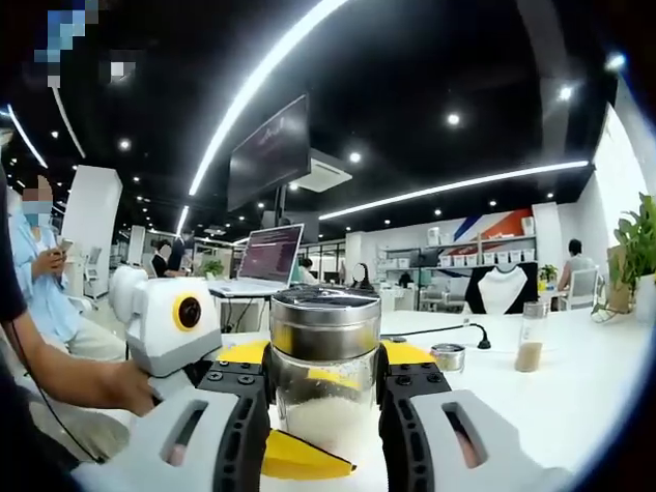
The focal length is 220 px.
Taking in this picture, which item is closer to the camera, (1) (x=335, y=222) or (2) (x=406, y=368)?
(2) (x=406, y=368)

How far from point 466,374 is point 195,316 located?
40.9 cm

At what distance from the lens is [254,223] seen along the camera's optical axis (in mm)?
5454

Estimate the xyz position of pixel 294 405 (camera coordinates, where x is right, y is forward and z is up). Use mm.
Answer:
(-15, 82, -75)

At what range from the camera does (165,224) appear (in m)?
5.185

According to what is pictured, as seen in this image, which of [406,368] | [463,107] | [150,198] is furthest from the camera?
[150,198]

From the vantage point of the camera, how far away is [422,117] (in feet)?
7.475

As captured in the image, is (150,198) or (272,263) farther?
(150,198)

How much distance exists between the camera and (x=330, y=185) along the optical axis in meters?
3.689

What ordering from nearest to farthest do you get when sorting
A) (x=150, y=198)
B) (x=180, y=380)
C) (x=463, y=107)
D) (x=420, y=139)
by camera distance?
(x=180, y=380), (x=463, y=107), (x=420, y=139), (x=150, y=198)

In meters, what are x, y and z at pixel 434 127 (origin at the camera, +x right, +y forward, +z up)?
(1.461, 2.416, 1.611)

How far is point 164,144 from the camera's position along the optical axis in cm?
258.1

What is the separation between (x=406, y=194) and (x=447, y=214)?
1.878 meters

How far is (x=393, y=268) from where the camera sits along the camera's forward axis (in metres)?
5.233

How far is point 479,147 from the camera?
2559 mm

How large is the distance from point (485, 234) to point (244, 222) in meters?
5.985

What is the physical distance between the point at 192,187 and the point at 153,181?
44.47 inches

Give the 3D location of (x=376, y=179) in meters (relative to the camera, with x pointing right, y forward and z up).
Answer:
(0.924, 3.952, 1.257)

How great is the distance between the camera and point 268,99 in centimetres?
214.2

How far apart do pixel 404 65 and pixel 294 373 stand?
2528 mm

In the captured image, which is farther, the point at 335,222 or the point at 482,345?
the point at 335,222

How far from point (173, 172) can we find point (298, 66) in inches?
130.31

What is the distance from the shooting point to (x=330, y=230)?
5.950m
